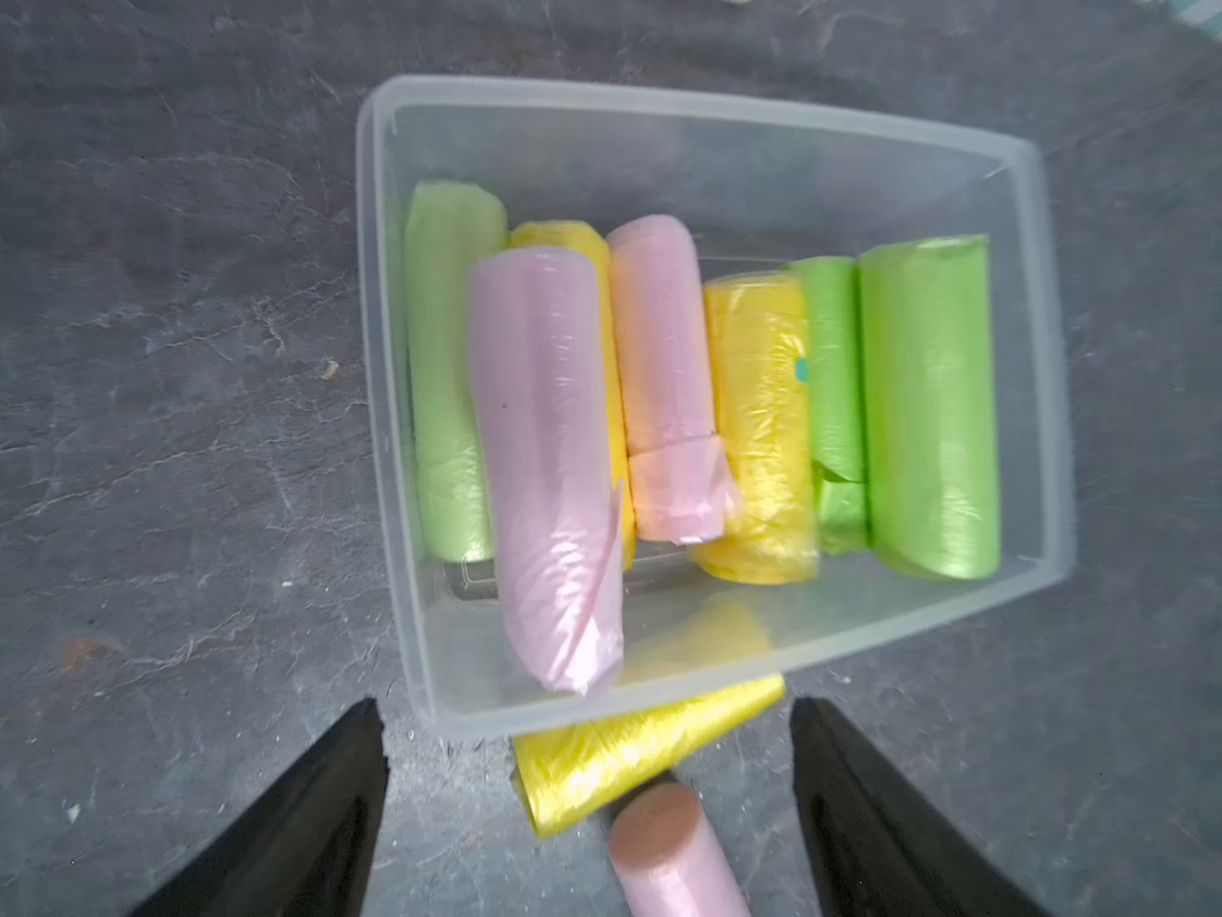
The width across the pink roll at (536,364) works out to 42 millimetres.
